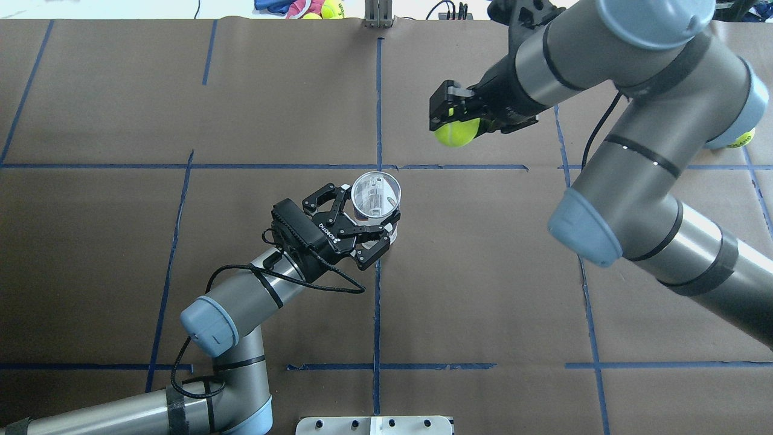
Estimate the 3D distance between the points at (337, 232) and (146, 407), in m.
0.339
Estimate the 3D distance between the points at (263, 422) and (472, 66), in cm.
84.1
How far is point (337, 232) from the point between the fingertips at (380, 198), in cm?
9.5
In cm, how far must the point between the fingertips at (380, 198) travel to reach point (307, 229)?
17.7
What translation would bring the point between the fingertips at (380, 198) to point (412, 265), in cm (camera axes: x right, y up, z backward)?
6.0, -12.4, -15.1
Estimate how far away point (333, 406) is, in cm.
73.4
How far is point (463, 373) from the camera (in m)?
0.754
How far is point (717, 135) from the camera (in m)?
0.388
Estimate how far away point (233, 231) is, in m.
0.846
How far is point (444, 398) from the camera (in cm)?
73.8
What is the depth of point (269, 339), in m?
0.767
